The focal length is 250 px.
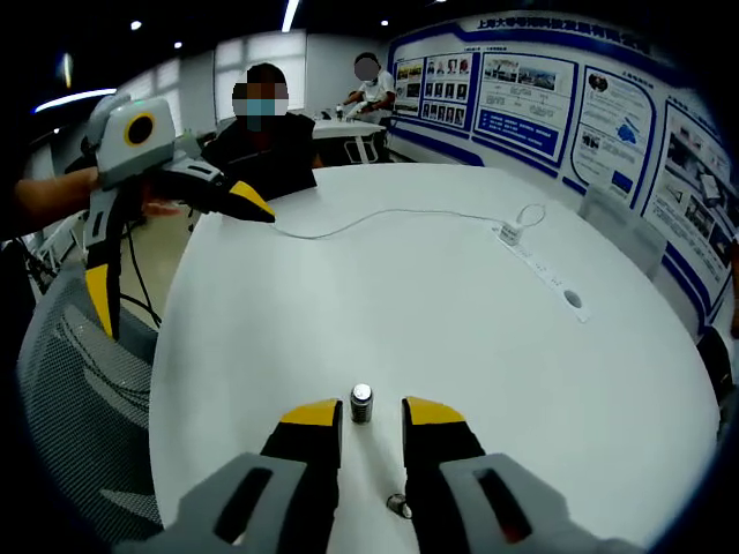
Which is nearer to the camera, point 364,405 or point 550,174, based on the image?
point 364,405

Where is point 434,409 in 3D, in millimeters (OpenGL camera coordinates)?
(23, -47, -83)

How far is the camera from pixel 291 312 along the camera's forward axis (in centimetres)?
26.4

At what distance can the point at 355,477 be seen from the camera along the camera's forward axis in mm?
144

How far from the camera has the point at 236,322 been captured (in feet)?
0.807

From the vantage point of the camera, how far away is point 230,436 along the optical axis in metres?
0.153

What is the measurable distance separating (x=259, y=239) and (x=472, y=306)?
34.5 cm

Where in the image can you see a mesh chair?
(69, 404)

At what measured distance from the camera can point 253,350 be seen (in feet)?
0.732

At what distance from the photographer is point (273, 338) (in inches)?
9.27

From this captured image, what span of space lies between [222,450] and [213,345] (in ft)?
0.387

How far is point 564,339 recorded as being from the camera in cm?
24.5

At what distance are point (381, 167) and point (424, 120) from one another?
3.138 m

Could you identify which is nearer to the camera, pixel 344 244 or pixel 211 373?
pixel 211 373

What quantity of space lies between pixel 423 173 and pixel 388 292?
0.555m

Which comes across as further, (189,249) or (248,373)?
(189,249)

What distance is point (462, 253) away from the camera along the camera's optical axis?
371 mm

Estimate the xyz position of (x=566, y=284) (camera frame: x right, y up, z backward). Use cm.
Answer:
(34.0, 0.3, -33.1)
